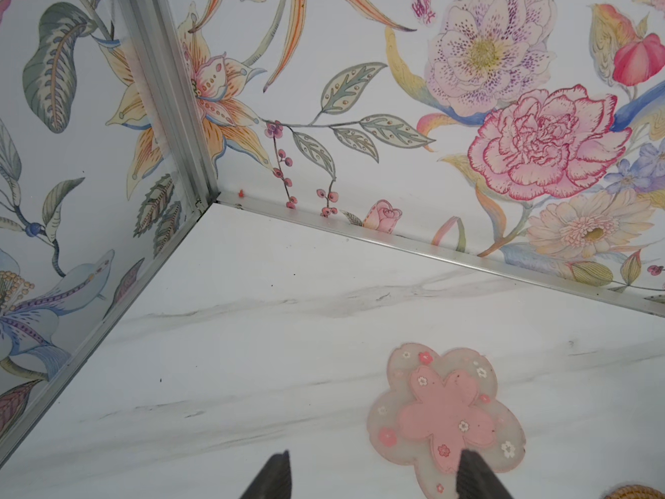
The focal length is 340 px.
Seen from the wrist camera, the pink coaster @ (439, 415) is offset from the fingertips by 6 cm to the right.
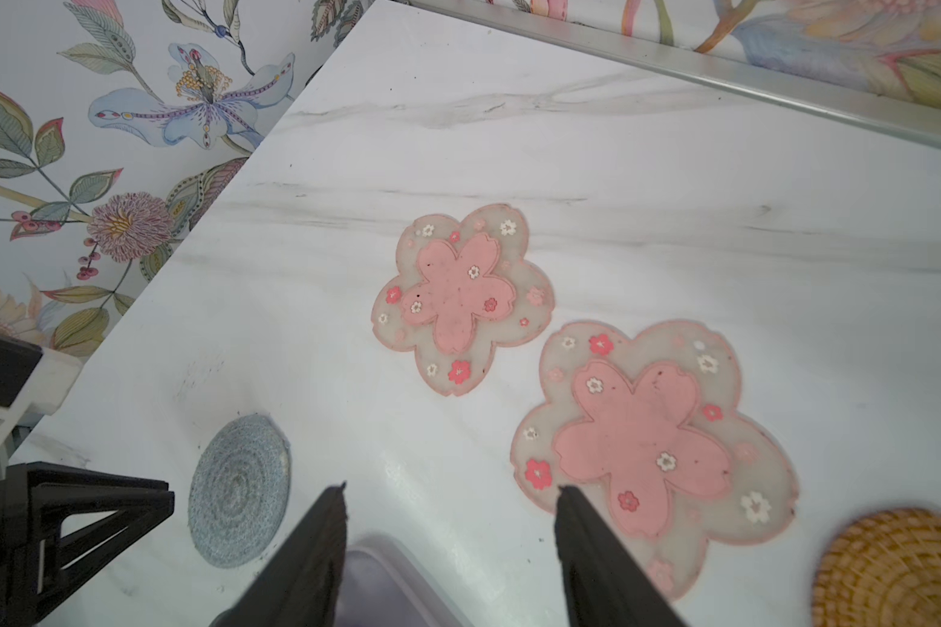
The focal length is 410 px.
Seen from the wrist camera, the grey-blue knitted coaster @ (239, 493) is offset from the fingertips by 18 cm to the left.
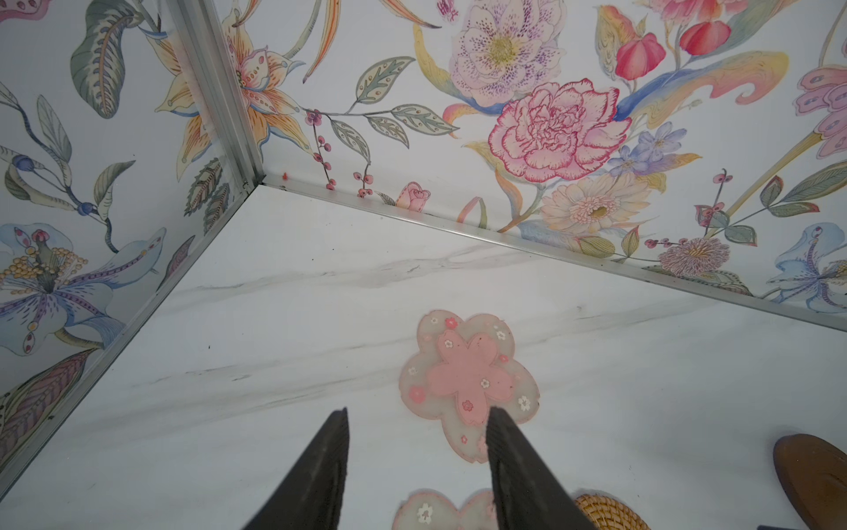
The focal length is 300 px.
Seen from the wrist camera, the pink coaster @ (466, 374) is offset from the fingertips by 5 cm to the right.
